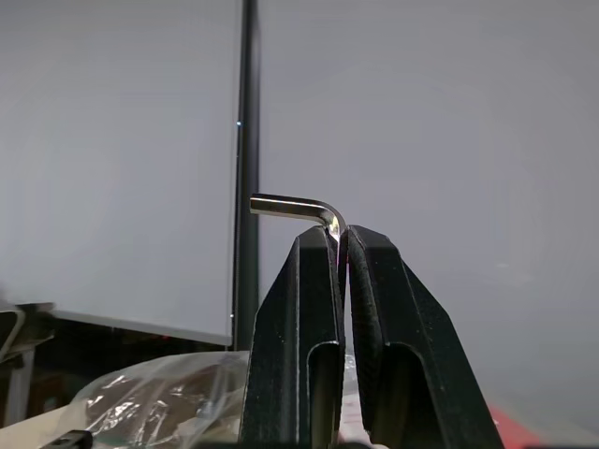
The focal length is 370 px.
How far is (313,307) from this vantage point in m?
0.065

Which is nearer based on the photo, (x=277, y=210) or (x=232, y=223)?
(x=277, y=210)

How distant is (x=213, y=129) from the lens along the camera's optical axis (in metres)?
0.874

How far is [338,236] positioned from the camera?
0.095m

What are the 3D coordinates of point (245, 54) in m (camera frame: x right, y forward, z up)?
(-0.121, 0.855, 0.397)

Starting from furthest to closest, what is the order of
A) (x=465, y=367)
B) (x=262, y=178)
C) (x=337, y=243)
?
(x=262, y=178), (x=337, y=243), (x=465, y=367)

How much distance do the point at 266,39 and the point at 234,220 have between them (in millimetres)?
424

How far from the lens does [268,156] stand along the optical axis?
0.846 metres

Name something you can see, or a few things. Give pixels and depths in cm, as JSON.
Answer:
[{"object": "loose hex key", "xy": [295, 205], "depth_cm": 10.8}]

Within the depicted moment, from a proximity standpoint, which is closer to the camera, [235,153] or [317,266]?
[317,266]

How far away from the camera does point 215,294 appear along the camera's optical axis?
87.9 centimetres

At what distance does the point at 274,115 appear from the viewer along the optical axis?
84.2 cm

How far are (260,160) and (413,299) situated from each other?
2.643 feet

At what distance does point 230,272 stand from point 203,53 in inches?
20.80

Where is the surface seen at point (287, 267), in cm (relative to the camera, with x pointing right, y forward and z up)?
(-0.2, 7.9, -0.9)

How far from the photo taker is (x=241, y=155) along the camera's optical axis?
0.859 metres

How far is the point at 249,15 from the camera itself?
33.37 inches
